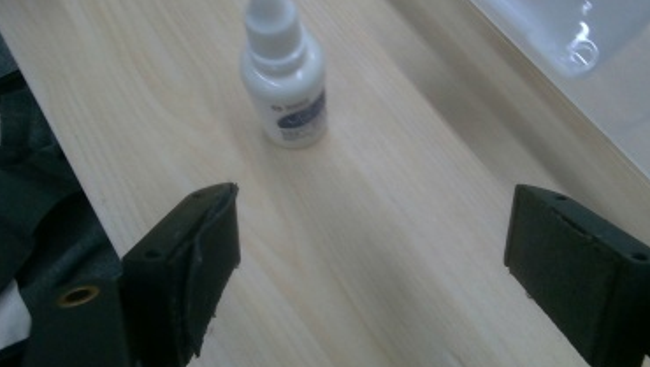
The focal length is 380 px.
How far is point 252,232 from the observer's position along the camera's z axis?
0.169 meters

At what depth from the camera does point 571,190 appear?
0.558 feet

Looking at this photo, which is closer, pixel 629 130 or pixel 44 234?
pixel 629 130

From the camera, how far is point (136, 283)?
0.212ft

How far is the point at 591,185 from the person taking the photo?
17.1cm

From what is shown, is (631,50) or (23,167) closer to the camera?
(631,50)

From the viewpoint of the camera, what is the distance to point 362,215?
0.556 ft

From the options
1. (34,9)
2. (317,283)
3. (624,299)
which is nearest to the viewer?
(624,299)

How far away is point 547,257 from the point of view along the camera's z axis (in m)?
0.083

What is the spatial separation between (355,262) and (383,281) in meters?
0.014

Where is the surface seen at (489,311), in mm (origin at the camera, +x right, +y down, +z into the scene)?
(69, 54, 157)

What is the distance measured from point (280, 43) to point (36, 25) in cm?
16.7

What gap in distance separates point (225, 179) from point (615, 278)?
149 mm

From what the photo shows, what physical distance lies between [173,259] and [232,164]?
0.380 ft

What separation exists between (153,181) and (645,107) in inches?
9.41

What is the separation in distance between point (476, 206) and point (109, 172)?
0.554 ft

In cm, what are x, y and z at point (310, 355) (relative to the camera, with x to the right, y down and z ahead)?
(-0.6, 7.0, 15.5)

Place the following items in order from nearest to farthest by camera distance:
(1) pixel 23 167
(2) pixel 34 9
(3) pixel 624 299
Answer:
1. (3) pixel 624 299
2. (2) pixel 34 9
3. (1) pixel 23 167

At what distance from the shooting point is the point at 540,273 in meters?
0.085

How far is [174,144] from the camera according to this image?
0.597 ft

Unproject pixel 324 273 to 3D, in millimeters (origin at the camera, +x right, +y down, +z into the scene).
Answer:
(0, 38, 163)

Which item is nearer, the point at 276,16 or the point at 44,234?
the point at 276,16

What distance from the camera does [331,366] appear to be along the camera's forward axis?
154 mm
